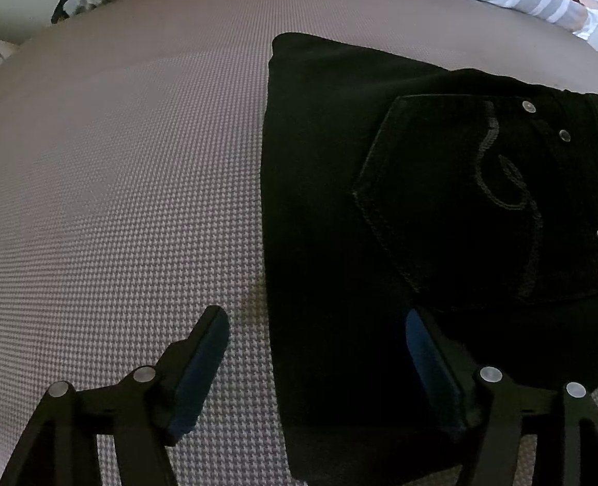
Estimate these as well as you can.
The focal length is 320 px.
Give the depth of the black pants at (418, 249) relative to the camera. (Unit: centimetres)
11.8 centimetres.
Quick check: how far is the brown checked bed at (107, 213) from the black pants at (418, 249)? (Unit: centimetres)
15.9 centimetres.
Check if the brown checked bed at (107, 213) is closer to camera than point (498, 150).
No.
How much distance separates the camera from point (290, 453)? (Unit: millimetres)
98 millimetres.
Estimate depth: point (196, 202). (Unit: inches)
6.2 inches.
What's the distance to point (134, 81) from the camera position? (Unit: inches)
8.4 inches.
